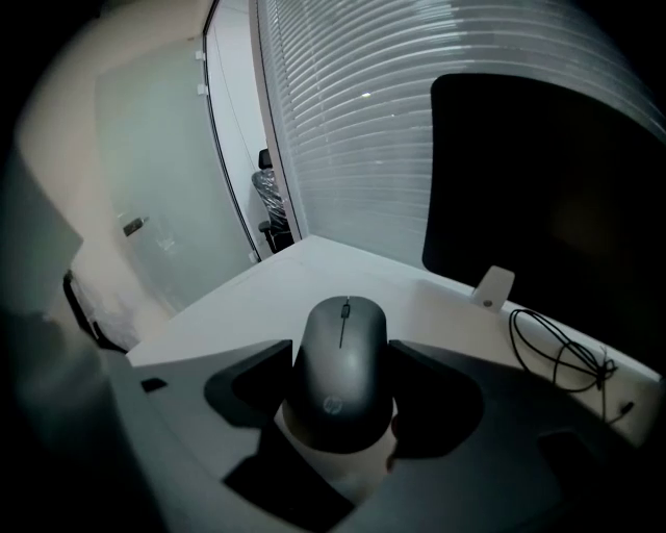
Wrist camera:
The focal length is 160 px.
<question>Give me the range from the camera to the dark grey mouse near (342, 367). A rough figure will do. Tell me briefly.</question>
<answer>I'd estimate 8 centimetres.</answer>
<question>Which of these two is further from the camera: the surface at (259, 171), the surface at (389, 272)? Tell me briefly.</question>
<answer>The surface at (259, 171) is the farther one.</answer>
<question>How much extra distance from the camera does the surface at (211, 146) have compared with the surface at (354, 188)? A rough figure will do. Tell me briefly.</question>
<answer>The surface at (211, 146) is 48 centimetres farther back.</answer>
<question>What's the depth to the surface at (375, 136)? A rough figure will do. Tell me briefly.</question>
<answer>Maybe 20 centimetres.</answer>
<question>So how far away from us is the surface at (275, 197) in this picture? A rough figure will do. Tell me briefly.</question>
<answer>I'd say 120 centimetres.</answer>
